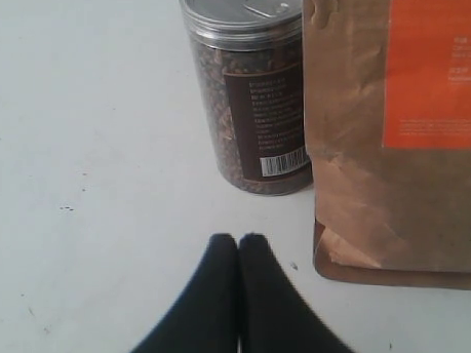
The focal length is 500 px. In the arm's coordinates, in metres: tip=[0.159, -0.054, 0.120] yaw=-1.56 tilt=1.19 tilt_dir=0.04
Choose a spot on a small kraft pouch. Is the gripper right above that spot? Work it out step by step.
Small kraft pouch: at (427, 99)
Spot straight below the gripper: below the picture
Offset right in the picture ≈ 0.071 m
Offset up in the picture ≈ 0.082 m
Picture right, in the arm's axes = (cos(yaw), sin(yaw)) = (cos(-1.56), sin(-1.56)) = (0.011, -1.000)
Picture up, in the arm's axes = (-sin(yaw), cos(yaw)) = (1.000, 0.011)
Move = offset right · picture right + offset up · picture up = 0.071 · (0.011, -1.000) + 0.082 · (1.000, 0.011) = (0.083, -0.070) m
Target = tip + move = (0.159, -0.054) + (0.083, -0.070) = (0.242, -0.124) m
Distance to move = √(0.083² + (-0.070)²) = 0.109 m
Lined up (within 0.02 m)? 0.109 ≥ 0.02, so no
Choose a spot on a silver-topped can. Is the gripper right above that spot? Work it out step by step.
Silver-topped can: at (246, 76)
Spot straight below the gripper: below the picture
Offset right in the picture ≈ 0.003 m
Offset up in the picture ≈ 0.132 m
Picture right, in the arm's axes = (cos(yaw), sin(yaw)) = (cos(-1.56), sin(-1.56)) = (0.011, -1.000)
Picture up, in the arm's axes = (-sin(yaw), cos(yaw)) = (1.000, 0.011)
Move = offset right · picture right + offset up · picture up = 0.003 · (0.011, -1.000) + 0.132 · (1.000, 0.011) = (0.132, -0.002) m
Target = tip + move = (0.159, -0.054) + (0.132, -0.002) = (0.291, -0.056) m
Distance to move = √(0.132² + (-0.002)²) = 0.132 m
Lined up (within 0.02 m)? 0.132 ≥ 0.02, so no
